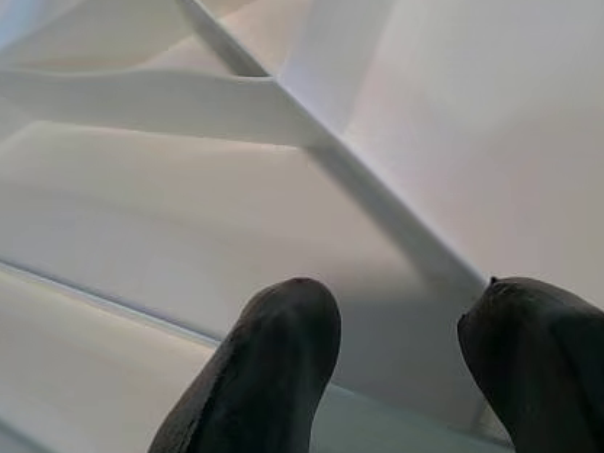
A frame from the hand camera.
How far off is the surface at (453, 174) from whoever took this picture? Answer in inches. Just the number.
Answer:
5.2
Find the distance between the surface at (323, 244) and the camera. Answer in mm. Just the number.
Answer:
142
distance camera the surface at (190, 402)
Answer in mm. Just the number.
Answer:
64
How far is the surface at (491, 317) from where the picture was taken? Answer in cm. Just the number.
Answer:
8.1
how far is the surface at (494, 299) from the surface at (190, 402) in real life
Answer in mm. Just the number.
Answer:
48
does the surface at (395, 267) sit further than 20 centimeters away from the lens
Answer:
nope
